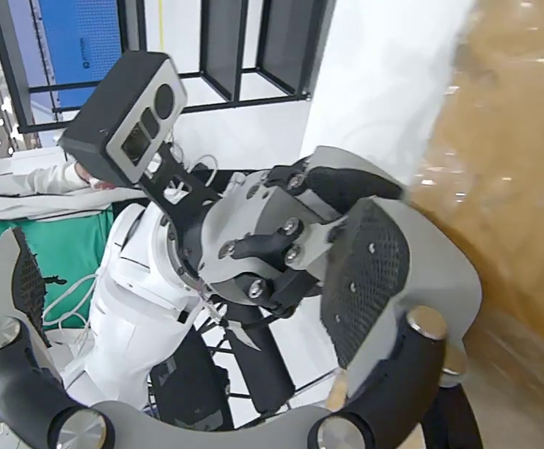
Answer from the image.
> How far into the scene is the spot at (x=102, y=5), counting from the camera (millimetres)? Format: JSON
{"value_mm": 2462}
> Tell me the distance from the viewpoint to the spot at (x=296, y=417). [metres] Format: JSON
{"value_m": 0.066}
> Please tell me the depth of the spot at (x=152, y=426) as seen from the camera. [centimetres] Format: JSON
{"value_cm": 6.1}
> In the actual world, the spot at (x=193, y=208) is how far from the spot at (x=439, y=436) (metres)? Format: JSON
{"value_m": 0.182}
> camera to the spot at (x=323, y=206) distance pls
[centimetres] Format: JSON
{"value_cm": 18.1}
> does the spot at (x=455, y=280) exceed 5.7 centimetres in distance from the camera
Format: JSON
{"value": true}
